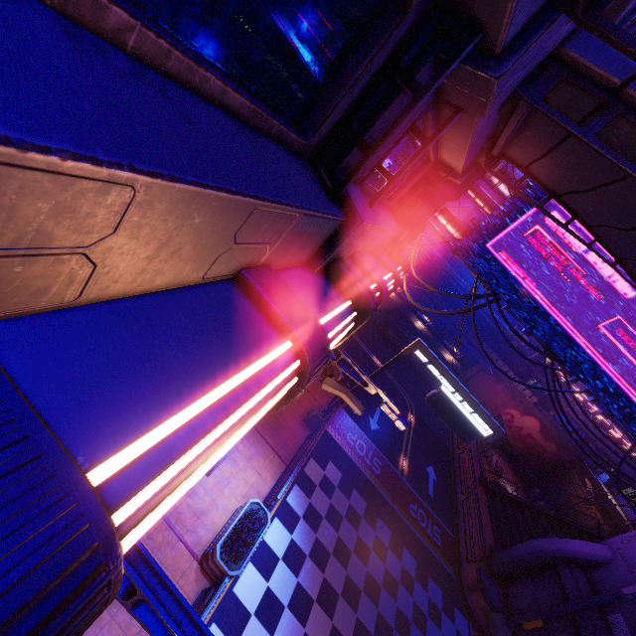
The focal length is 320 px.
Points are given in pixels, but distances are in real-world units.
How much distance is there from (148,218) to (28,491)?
0.90 metres

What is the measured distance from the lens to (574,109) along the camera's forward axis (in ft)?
12.4

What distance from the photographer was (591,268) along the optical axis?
11.1 meters

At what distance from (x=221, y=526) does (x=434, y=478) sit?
17.0m

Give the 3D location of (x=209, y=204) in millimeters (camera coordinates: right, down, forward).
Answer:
(-472, -493, 1379)

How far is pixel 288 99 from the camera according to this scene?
2.31m

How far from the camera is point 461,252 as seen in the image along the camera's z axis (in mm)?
13227

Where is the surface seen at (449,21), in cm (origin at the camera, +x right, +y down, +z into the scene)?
(97, -218, 233)

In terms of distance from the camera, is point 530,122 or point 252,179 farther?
point 530,122

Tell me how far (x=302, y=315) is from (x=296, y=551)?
12751mm

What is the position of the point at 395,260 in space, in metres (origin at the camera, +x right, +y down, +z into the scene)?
(2.03, -1.50, 8.37)

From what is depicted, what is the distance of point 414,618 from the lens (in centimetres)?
1342

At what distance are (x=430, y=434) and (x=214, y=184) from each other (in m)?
28.9

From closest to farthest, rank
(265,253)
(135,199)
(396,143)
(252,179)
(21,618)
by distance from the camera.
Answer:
1. (21,618)
2. (135,199)
3. (252,179)
4. (265,253)
5. (396,143)

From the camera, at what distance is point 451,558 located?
58.1 ft

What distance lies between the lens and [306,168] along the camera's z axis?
268 cm

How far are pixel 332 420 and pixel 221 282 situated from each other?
1752 centimetres

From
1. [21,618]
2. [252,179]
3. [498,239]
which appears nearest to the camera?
[21,618]

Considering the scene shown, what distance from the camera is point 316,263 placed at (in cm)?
345

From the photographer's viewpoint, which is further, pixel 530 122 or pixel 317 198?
pixel 530 122

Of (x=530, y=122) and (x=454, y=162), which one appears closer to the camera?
(x=530, y=122)

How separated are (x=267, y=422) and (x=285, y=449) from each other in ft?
4.70

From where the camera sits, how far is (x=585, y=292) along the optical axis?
11508 mm
